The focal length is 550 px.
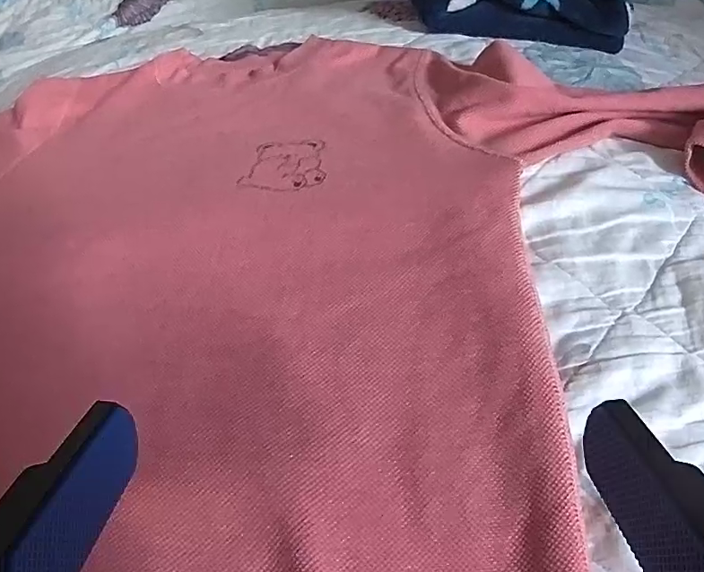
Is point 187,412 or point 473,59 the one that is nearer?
point 187,412

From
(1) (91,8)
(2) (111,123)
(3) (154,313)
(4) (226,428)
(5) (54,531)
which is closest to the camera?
(5) (54,531)

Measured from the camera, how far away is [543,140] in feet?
0.925

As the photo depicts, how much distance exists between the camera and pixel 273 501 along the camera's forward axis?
0.164 m

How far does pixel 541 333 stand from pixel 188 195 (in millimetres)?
189

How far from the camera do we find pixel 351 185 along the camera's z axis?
270mm

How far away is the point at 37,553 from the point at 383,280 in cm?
17.4

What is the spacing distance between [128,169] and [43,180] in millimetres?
66

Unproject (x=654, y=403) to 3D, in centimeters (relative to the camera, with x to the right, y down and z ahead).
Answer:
(10.9, 4.4, 17.7)

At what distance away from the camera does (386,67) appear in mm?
361

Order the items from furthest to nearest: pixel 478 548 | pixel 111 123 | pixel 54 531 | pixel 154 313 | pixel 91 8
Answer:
pixel 91 8 → pixel 111 123 → pixel 154 313 → pixel 478 548 → pixel 54 531

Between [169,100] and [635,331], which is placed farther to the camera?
[169,100]

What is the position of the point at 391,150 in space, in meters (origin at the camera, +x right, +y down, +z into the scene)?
(0.021, -0.072, 0.286)

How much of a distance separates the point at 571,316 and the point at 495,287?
34 millimetres

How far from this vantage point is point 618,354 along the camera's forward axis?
0.631 ft

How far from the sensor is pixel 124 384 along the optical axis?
20.2 centimetres

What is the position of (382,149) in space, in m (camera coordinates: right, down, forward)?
(0.016, -0.072, 0.287)

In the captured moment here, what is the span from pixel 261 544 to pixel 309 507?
0.019 metres

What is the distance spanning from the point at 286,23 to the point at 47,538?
1.601 feet

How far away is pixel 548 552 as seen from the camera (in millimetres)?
141

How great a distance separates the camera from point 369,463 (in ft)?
0.561

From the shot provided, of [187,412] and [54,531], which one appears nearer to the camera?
[54,531]

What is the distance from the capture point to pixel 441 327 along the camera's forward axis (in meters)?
0.204
